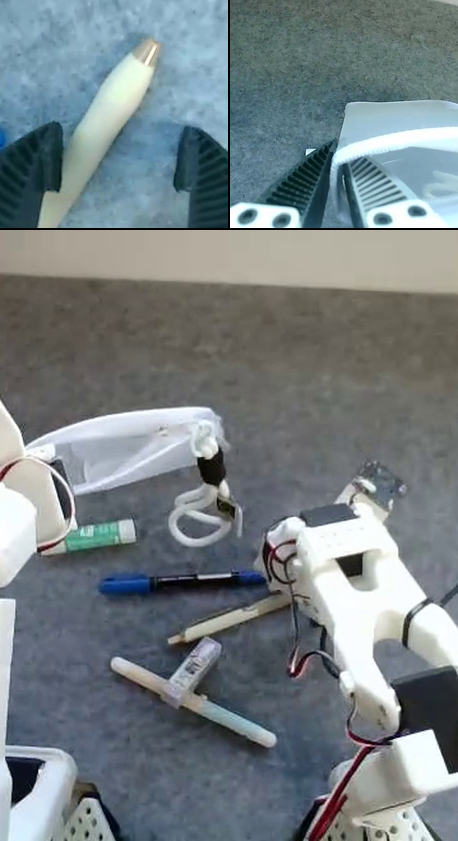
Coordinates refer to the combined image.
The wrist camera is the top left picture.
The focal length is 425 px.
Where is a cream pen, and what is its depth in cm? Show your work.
Position in the image: (107, 113)
Endpoints: (71, 136), (103, 157)
Size in pixels = √((103 − 71)² + (157 − 136)²) = 38 px
Physical size ≈ 1.1 cm
Distance = focal length × physical size ÷ size in pixels = 425 × 1.1 ÷ 38 = 12.3 cm
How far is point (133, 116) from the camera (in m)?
0.122
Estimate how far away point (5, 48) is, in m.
0.118
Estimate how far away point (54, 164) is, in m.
0.111
